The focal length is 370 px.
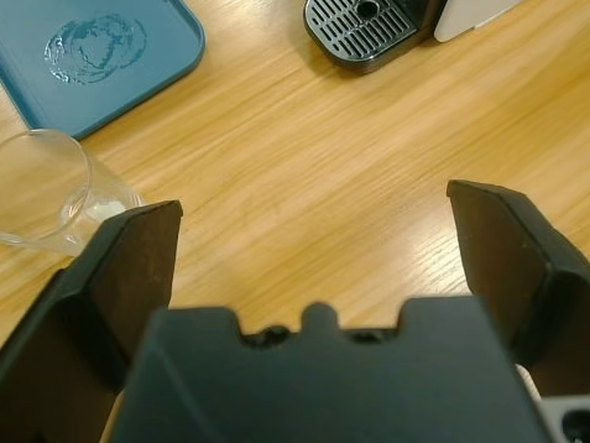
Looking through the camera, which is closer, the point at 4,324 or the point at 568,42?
the point at 4,324

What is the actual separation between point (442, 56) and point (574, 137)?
135 millimetres

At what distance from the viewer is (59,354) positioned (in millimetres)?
73

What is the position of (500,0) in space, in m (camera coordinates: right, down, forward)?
(0.180, -0.193, 0.316)

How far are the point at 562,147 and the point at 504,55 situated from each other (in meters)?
0.099

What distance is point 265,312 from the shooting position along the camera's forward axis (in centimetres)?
28.3

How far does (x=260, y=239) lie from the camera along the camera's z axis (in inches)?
11.69

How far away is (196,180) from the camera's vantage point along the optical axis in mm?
311

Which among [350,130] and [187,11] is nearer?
[350,130]

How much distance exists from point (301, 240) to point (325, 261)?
26mm

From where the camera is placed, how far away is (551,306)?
0.246ft

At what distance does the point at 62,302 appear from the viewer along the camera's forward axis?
74mm

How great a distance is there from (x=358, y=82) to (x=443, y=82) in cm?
7.6

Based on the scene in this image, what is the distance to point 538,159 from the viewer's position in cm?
30.5

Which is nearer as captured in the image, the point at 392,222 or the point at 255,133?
the point at 392,222

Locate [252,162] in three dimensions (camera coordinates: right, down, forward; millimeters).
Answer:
(-35, -50, 313)

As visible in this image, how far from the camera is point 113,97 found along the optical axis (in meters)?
0.330

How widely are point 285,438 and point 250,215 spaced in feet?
0.866

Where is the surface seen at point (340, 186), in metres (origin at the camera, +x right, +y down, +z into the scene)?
(0.038, -0.029, 0.305)

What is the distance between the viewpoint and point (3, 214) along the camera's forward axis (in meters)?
0.240
